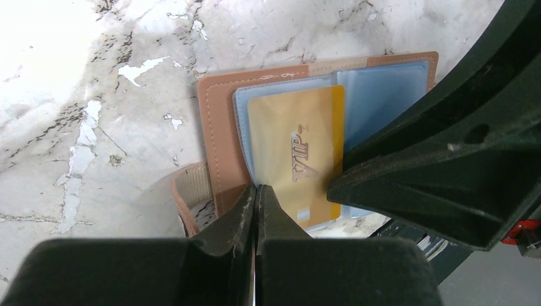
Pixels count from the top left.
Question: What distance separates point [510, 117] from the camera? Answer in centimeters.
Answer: 9.2 cm.

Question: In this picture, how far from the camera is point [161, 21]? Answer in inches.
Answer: 4.5 in.

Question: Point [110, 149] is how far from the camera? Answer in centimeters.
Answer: 11.9 cm.

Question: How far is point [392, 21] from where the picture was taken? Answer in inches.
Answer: 6.6 in.

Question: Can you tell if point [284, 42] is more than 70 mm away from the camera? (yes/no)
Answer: Yes.

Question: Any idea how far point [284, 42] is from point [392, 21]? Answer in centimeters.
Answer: 7.5 cm.

